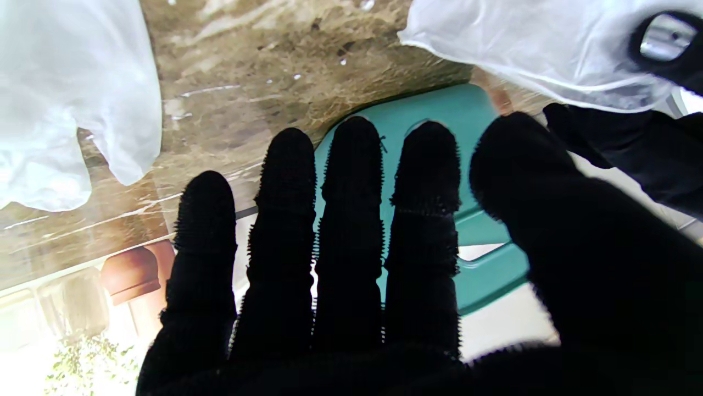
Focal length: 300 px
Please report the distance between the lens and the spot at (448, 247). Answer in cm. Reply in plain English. From the viewpoint of this photo, the spot at (448, 247) is 10.1 cm away.
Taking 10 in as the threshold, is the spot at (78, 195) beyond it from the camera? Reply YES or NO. NO
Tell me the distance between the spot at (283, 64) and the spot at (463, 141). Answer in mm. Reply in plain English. Measured point to point, the spot at (283, 64) and the spot at (463, 141) are 143 mm apart.
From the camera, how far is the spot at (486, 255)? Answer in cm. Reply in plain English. The spot at (486, 255) is at a depth of 18.9 cm.
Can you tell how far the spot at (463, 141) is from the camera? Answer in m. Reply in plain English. The range from the camera to the spot at (463, 141) is 0.217 m.
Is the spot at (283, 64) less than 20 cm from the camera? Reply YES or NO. YES
